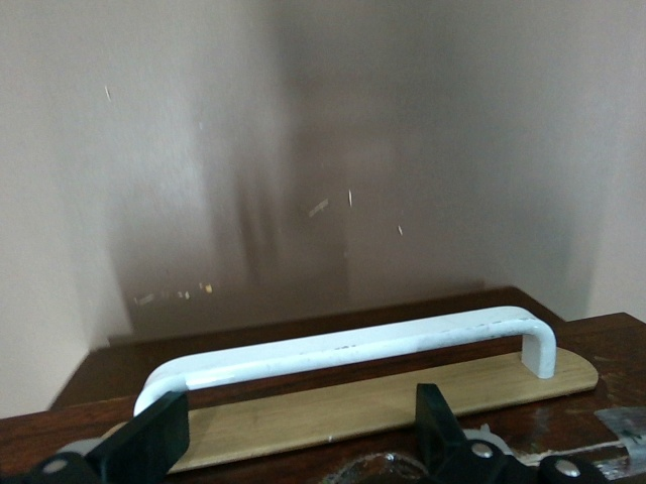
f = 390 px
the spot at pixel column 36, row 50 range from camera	8.9 in
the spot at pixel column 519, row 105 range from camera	11.2 in
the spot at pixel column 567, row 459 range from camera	3.8 in
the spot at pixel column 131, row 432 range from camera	4.6 in
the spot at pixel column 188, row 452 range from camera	5.8 in
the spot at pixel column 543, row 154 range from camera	11.9 in
